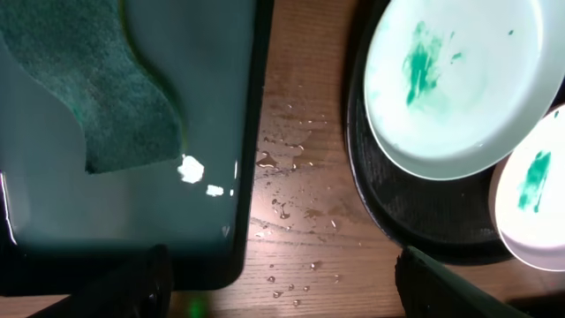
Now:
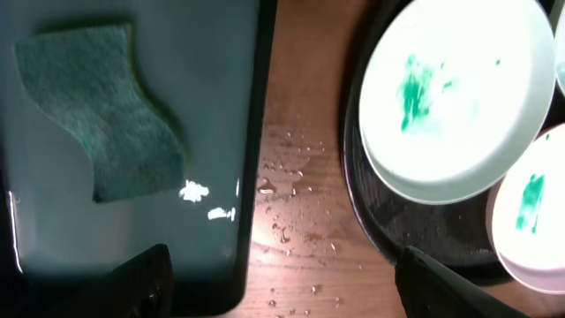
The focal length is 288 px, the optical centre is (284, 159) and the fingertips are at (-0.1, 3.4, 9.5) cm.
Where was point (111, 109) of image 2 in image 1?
[102, 73]
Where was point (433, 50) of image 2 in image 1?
[443, 18]
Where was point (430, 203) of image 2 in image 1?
[434, 179]
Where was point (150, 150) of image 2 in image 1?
[145, 118]
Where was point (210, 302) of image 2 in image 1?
[208, 278]
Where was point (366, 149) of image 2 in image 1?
[371, 122]
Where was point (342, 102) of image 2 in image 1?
[346, 74]
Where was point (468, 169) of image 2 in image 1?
[474, 144]
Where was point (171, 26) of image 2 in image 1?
out of view
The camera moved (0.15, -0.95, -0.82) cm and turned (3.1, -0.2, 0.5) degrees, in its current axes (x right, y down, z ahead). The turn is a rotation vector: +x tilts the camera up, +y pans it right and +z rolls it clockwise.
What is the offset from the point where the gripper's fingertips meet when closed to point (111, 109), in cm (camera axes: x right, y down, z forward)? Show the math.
Match in image 1: (102, 73)
Lens distortion: small
Corrected for the turn = (102, 73) rotated by (-3.1, 0.2, -0.5) degrees = (105, 91)
Parallax in y = 91 - 109 = -18 px
Pixels from centre = 91 - 159 = -68 px
Depth = (focal length × move down - pixels from centre × move ahead) / parallax = (288 × (-0.95) - (-68) × (-0.82)) / (-18) = (-273.6 - 55.76) / (-18) = -329.36 / (-18) = 18.3 cm
Right of the camera = (x - centre x) × depth / focal length = (111 - 284) × 18.3 / 288 = -11.0 cm
Down from the camera = (y - centre y) × depth / focal length = (109 - 159) × 18.3 / 288 = -3.2 cm
From the fingertips = (right, down, depth) - fingertips = (-11.0, -3.2, 18.3) - (-0.1, 3.4, 9.5) = (-10.9, -6.6, 8.8) cm
Between the fingers? no
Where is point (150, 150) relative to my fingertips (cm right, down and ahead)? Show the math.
Match in image 1: (145, 118)
Lens distortion: small
Corrected for the turn = (145, 118) rotated by (-3.1, 0.2, -0.5) degrees = (147, 135)
Parallax in y = 135 - 150 = -15 px
Pixels from centre = 135 - 159 = -24 px
Depth = (focal length × move down - pixels from centre × move ahead) / parallax = (288 × (-0.95) - (-24) × (-0.82)) / (-15) = (-273.6 - 19.68) / (-15) = -293.28 / (-15) = 19.6 cm
Right of the camera = (x - centre x) × depth / focal length = (150 - 284) × 19.6 / 288 = -9.1 cm
Down from the camera = (y - centre y) × depth / focal length = (150 - 159) × 19.6 / 288 = -0.6 cm
From the fingertips = (right, down, depth) - fingertips = (-9.1, -0.6, 19.6) - (-0.1, 3.4, 9.5) = (-9.0, -4.0, 10.1) cm
Between the fingers? no
